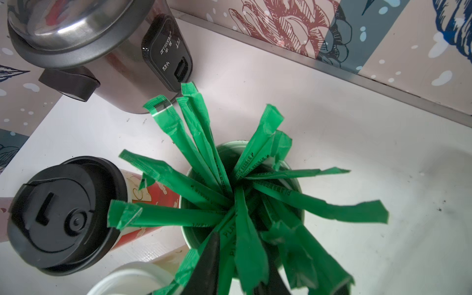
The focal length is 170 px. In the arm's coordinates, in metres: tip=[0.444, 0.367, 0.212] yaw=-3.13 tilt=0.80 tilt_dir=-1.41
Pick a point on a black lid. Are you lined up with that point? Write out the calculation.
Black lid: at (61, 237)
Going straight down, the gripper lands at: (252, 217)
Error right in the picture ~ -0.132 m
Error up in the picture ~ -0.004 m
Picture right, in the arm's axes = (cos(yaw), sin(yaw)) = (cos(-3.13), sin(-3.13)) = (-1.000, -0.012)
Picture up, in the arm's axes = (-sin(yaw), cos(yaw)) = (0.012, -1.000)
Move = error right * picture right + error up * picture up = -0.132 * (-1.000, -0.012) + (-0.004) * (0.012, -1.000) = (0.132, 0.006) m
New position = tip + move = (0.444, 0.367) + (0.132, 0.006) = (0.576, 0.373) m
Distance to move = sqrt(0.132**2 + 0.006**2) = 0.132 m
Lined up (within 0.02 m)? 0.132 >= 0.02, so no
